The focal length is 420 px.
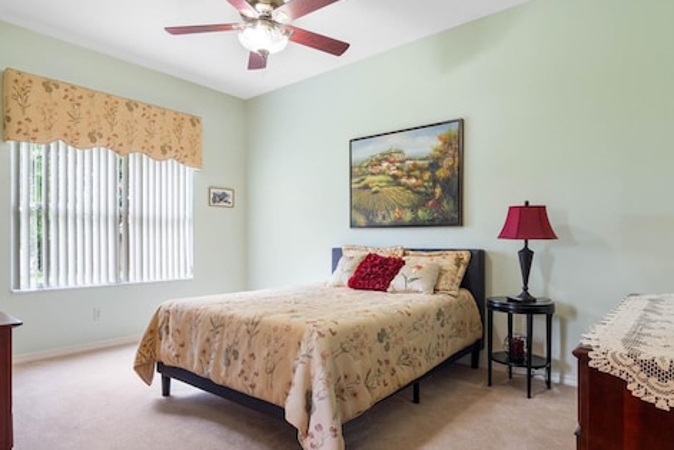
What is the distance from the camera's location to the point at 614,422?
40.7 inches

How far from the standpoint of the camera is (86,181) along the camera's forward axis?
4.04 m

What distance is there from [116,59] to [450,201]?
357cm

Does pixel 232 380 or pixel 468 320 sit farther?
pixel 468 320

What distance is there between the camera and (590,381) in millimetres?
1070

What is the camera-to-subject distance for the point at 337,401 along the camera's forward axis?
196 cm

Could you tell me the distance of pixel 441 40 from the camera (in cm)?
392

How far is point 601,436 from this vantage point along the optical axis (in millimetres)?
1043

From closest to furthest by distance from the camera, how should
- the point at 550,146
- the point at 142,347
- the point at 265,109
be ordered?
the point at 142,347, the point at 550,146, the point at 265,109

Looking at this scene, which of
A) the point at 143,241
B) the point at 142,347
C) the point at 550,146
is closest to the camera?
the point at 142,347

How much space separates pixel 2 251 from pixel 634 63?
5083 millimetres

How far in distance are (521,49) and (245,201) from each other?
3.53 meters

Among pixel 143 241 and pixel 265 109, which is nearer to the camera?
pixel 143 241

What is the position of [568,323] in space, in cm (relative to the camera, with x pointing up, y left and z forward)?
(-74, -173, 318)

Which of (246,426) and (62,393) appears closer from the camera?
(246,426)

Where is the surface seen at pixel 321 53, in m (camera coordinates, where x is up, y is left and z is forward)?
(1.68, 0.16, 4.28)

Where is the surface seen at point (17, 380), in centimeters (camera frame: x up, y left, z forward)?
(-119, 245, 306)

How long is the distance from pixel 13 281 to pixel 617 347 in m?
4.31

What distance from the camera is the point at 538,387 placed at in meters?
3.07

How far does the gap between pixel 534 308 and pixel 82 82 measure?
4.37 meters

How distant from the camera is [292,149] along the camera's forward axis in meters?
5.06

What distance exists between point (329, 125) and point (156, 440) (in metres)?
3.51

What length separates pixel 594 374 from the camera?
106 cm
